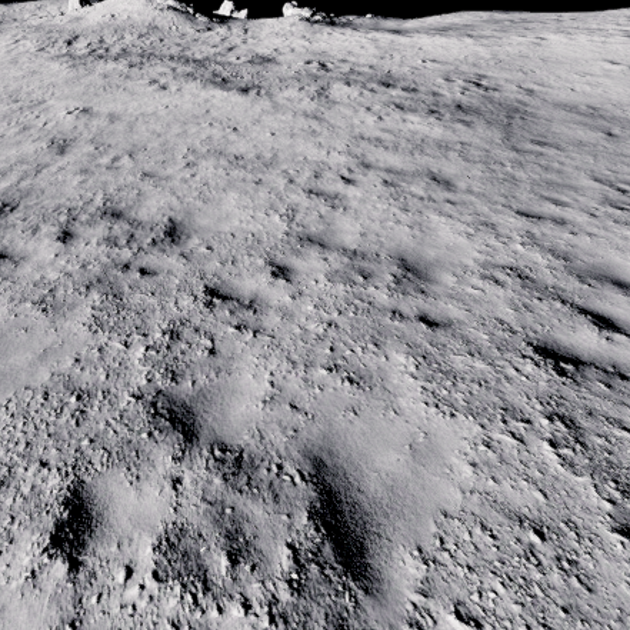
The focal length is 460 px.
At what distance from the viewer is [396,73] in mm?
19573

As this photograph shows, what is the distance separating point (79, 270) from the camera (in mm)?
6733

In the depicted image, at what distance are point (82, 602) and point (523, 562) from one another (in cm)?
289

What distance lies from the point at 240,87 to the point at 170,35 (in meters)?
22.1

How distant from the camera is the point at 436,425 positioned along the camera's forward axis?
14.1ft

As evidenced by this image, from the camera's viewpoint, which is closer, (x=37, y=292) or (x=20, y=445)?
(x=20, y=445)

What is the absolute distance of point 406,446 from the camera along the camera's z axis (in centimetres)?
412

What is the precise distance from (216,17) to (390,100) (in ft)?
113

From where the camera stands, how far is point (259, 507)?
3639 mm

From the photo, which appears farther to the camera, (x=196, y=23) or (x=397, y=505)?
(x=196, y=23)

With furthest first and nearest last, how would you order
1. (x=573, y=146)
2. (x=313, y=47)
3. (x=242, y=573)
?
(x=313, y=47)
(x=573, y=146)
(x=242, y=573)

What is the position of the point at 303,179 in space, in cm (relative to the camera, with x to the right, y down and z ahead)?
(-27, -310, 1004)

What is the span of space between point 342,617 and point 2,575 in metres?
2.29

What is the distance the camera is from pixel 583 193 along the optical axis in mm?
9304

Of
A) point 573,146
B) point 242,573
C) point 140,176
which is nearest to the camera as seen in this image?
point 242,573

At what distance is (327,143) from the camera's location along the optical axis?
12.1 meters

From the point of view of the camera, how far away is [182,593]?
10.3ft

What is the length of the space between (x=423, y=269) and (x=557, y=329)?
1.93 metres

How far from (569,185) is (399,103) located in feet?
25.5

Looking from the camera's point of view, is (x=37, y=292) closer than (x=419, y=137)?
Yes

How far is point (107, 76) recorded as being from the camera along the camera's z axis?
66.9 ft

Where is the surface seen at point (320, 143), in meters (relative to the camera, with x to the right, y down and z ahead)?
(0.15, -4.76, 12.14)

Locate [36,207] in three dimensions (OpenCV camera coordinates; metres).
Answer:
(-5.79, -2.24, 8.97)
